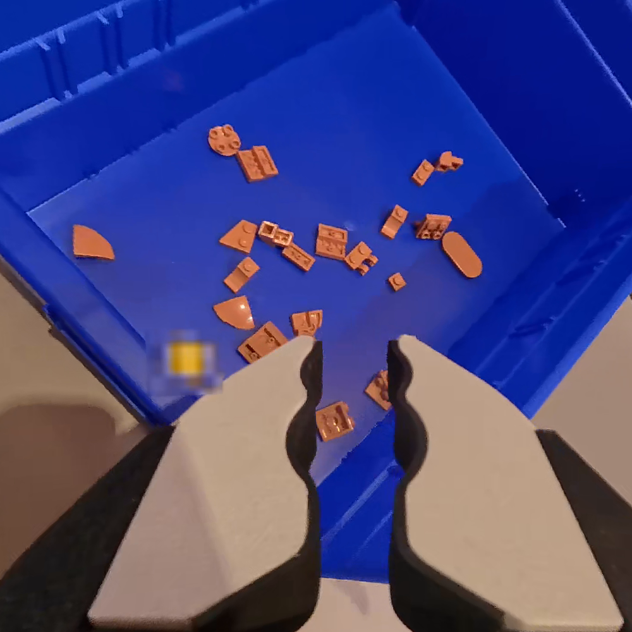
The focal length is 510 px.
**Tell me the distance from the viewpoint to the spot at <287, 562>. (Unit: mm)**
66

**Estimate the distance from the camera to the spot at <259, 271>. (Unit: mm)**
270

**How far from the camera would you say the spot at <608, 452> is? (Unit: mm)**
309

